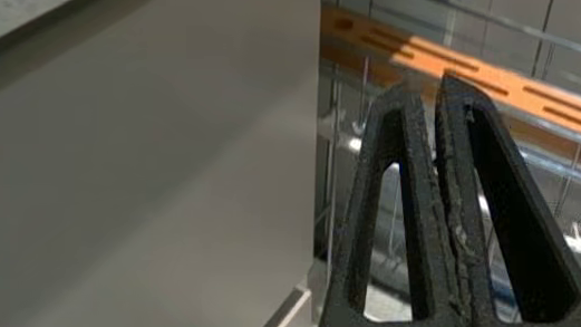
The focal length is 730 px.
The surface at (x=480, y=8) has a depth from the camera of 29.8 in.
In this photo, of the surface at (x=161, y=5) and the surface at (x=445, y=26), the more distant one is the surface at (x=445, y=26).
From the camera, the surface at (x=123, y=313) is more distant than the surface at (x=153, y=50) by 2.6 in.
Relative to the camera, the surface at (x=0, y=229) sits at a depth of 12.1 in.
From the surface at (x=153, y=50) to the surface at (x=445, y=26) it is 18.8 in.
The estimated depth of the surface at (x=114, y=27) from the camera is 12.3 in.
